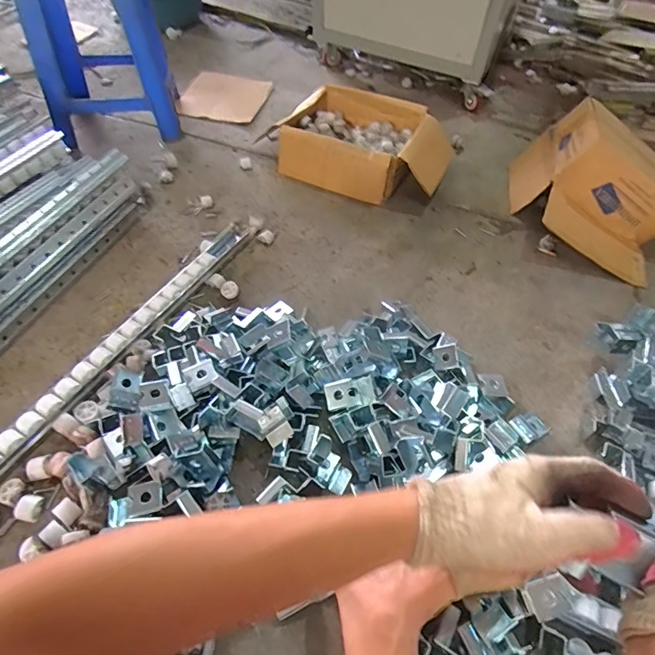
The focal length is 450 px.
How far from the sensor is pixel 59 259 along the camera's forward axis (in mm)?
941

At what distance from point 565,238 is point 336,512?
1008 mm

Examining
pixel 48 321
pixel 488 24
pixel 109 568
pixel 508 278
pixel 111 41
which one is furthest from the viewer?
pixel 111 41

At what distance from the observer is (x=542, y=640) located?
1.881 feet

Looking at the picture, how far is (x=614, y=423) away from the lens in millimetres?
760

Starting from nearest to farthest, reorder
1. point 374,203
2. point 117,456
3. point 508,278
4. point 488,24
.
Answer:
1. point 117,456
2. point 508,278
3. point 374,203
4. point 488,24

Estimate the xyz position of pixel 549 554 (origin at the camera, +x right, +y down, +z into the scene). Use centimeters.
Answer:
(12.8, 13.0, 25.7)

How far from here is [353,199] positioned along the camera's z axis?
1201mm

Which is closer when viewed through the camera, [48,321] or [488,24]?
[48,321]

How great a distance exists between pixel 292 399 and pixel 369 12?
4.524 ft

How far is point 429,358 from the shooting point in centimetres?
84.0

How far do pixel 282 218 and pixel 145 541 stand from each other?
3.084ft

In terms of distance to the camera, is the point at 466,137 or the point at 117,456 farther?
the point at 466,137

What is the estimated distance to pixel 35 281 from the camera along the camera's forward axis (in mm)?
910

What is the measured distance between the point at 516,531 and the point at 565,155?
1082 millimetres

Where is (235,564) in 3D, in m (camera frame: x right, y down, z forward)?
(-0.052, 0.133, 0.256)

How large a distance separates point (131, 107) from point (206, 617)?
1453mm

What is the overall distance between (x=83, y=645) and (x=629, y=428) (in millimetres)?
797

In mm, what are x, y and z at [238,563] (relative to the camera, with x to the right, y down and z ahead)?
(-50, 133, 256)

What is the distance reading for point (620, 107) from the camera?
4.944ft

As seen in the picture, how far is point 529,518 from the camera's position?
0.879 ft

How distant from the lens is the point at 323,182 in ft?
3.916

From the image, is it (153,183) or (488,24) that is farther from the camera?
(488,24)
